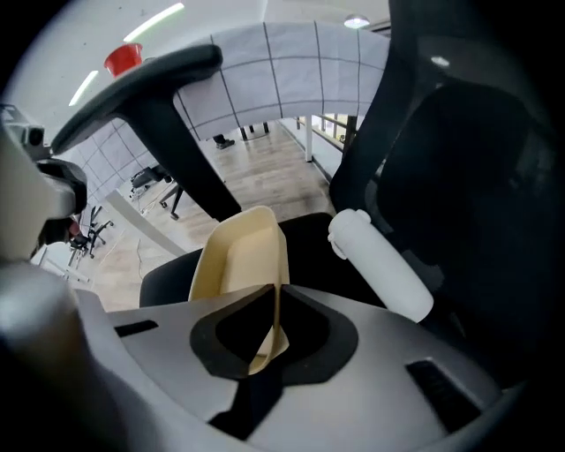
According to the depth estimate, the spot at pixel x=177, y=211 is 113.4 cm from the camera.
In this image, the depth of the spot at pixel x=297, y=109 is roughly 17.3 cm.
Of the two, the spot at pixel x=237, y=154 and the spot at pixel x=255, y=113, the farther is the spot at pixel x=237, y=154.
